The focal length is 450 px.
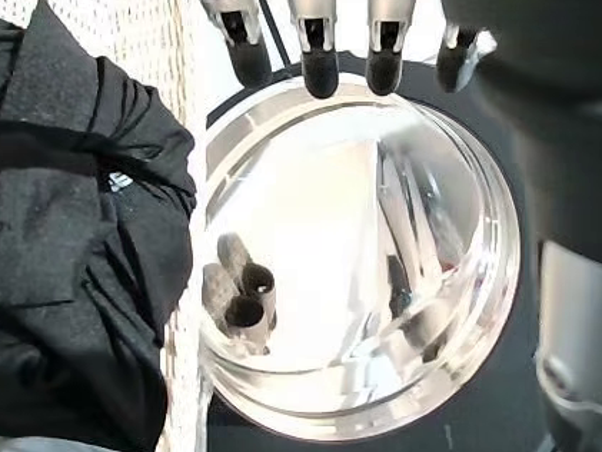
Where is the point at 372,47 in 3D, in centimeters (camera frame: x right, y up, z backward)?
(2.6, 6.5, -16.1)

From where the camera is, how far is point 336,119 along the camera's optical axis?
448mm

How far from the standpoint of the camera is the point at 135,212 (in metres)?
0.25

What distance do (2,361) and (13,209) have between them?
6.8 centimetres

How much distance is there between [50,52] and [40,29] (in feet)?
0.04

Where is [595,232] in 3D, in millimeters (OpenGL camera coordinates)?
(42, -1, -61)

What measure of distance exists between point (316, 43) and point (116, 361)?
0.18 metres

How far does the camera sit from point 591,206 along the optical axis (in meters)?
0.06

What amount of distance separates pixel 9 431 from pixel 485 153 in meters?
0.38

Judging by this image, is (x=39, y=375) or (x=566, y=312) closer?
(x=566, y=312)

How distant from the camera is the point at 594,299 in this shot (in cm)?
6.7

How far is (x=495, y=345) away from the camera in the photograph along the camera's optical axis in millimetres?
337

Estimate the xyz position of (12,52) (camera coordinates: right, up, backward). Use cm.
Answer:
(-14.5, 8.8, -23.5)

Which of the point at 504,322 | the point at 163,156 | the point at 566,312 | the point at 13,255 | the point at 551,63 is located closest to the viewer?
the point at 551,63

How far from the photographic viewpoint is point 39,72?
0.23 metres

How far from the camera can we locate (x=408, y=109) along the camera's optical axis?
1.402 feet

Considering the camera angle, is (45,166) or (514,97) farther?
(45,166)

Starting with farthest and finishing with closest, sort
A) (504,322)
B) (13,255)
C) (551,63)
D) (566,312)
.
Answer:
1. (504,322)
2. (13,255)
3. (566,312)
4. (551,63)

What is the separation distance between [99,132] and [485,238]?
12.45 inches

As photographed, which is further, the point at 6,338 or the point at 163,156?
the point at 163,156

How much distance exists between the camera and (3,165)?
209 millimetres

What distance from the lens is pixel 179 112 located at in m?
0.33

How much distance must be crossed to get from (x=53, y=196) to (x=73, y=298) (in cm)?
4.9
